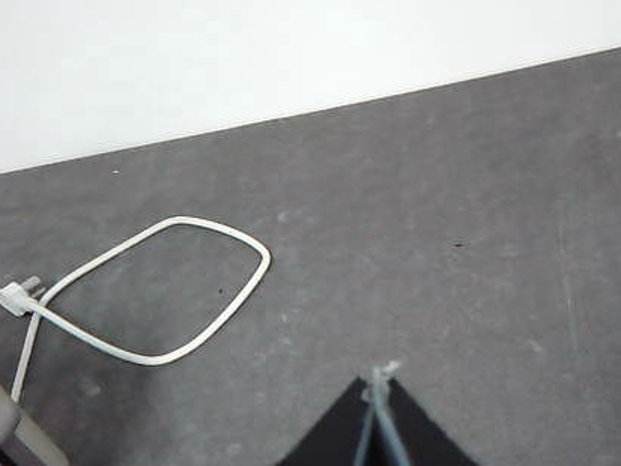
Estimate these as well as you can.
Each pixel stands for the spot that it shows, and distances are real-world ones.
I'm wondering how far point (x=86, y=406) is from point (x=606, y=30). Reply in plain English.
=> They're about 669 mm apart.
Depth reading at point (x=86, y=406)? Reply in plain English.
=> Looks like 570 mm.
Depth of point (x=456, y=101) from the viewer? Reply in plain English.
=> Roughly 773 mm from the viewpoint.
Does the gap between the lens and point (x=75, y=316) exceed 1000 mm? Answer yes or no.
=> no
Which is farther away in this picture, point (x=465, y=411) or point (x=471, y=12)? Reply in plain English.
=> It's point (x=471, y=12).
